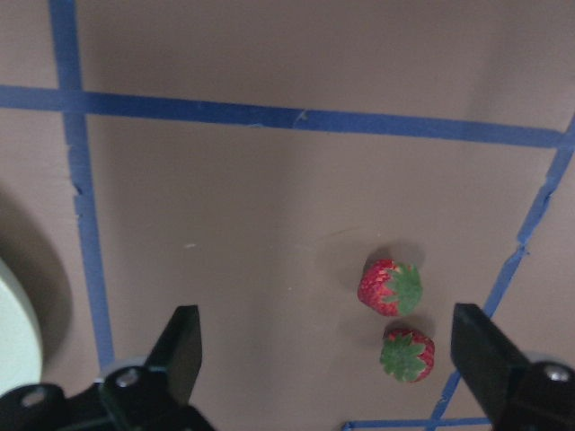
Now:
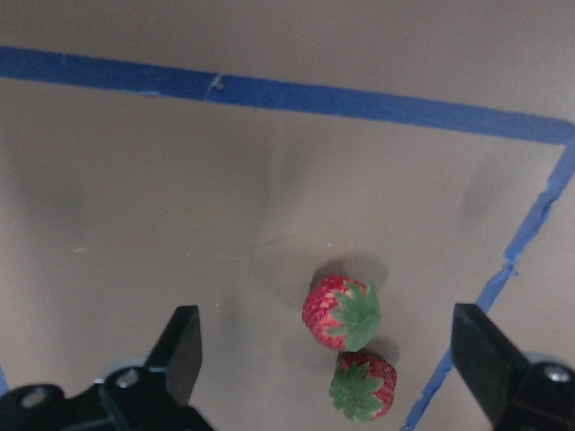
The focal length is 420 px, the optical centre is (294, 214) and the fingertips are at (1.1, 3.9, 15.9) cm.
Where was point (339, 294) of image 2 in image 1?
[390, 270]
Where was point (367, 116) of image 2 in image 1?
[408, 134]
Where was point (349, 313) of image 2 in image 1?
[400, 284]
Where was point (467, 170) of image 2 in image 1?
[483, 171]
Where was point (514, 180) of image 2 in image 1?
[519, 178]
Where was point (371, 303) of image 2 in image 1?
[415, 276]
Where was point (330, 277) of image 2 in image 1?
[380, 260]
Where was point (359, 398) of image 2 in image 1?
[407, 360]
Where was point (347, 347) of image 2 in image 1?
[398, 312]
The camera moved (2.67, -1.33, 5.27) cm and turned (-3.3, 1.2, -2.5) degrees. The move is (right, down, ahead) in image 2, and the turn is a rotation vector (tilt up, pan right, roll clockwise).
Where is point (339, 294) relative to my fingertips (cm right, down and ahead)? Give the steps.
Match in image 1: (390, 270)
Lens distortion: small
Corrected for the turn = (390, 270) rotated by (3.3, -1.2, 2.5) degrees = (378, 249)
Disparity in y = 249 - 294 = -45 px
Pixels from centre = 249 - 214 = 35 px
Depth = (focal length * move down - pixels from centre * move ahead) / disparity = (420 * (-1.33) - 35 * 5.27) / (-45) = (-558.6 - 184.45) / (-45) = -743.05 / (-45) = 16.5 cm
Right of the camera = (x - centre x) * depth / focal length = (339 - 294) * 16.5 / 420 = 1.8 cm
Down from the camera = (y - centre y) * depth / focal length = (294 - 214) * 16.5 / 420 = 3.1 cm
Offset = (right, down, depth) - fingertips = (1.8, 3.1, 16.5) - (1.1, 3.9, 15.9) = (0.7, -0.8, 0.6) cm
If I closed now, would that point be between the fingertips? maybe
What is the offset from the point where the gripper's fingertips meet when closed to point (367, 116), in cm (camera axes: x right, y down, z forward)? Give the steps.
Match in image 1: (408, 134)
Lens distortion: small
Corrected for the turn = (408, 134) rotated by (3.3, -1.2, 2.5) degrees = (404, 114)
Disparity in x = 404 - 367 = 37 px
Pixels from centre = 404 - 294 = 110 px
Depth = (focal length * move right - pixels from centre * move ahead) / disparity = (420 * 2.67 - 110 * 5.27) / 37 = (1121.4 - 579.7) / 37 = 541.7 / 37 = 14.6 cm
Right of the camera = (x - centre x) * depth / focal length = (367 - 294) * 14.6 / 420 = 2.5 cm
Down from the camera = (y - centre y) * depth / focal length = (116 - 214) * 14.6 / 420 = -3.4 cm
Offset = (right, down, depth) - fingertips = (2.5, -3.4, 14.6) - (1.1, 3.9, 15.9) = (1.4, -7.3, -1.3) cm
If I closed now, would that point be between the fingertips? no
